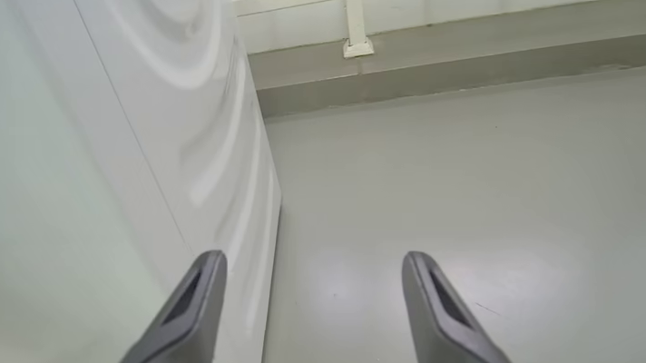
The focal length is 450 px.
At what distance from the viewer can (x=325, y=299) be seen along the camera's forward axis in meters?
0.608

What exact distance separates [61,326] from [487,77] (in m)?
0.980

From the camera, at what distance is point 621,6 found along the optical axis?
1.136m

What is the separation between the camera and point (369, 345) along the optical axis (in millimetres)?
539

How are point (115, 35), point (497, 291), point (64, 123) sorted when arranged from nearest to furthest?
point (64, 123) → point (115, 35) → point (497, 291)

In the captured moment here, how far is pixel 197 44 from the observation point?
44.1 centimetres

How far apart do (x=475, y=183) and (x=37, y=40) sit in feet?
2.256

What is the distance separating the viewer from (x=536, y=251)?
626 millimetres

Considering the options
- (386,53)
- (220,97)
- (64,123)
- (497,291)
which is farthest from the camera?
(386,53)

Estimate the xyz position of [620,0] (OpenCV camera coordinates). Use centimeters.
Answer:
(73.2, -44.7, 117.9)

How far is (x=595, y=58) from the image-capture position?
1.017 m

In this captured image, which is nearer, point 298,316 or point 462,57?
point 298,316

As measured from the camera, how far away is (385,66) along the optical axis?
106.5cm

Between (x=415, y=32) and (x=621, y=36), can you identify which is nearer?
(x=621, y=36)

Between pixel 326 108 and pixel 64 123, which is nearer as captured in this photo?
pixel 64 123

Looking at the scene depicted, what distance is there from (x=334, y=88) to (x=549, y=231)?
590mm

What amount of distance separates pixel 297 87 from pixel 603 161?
2.102 ft

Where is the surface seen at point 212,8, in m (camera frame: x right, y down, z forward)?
(-0.126, -0.192, 0.511)

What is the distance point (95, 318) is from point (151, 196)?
0.109m

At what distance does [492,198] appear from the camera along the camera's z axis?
2.415ft

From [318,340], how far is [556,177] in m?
0.483

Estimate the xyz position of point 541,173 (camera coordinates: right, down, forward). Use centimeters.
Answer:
(36.0, -1.1, 76.9)

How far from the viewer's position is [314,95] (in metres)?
1.081
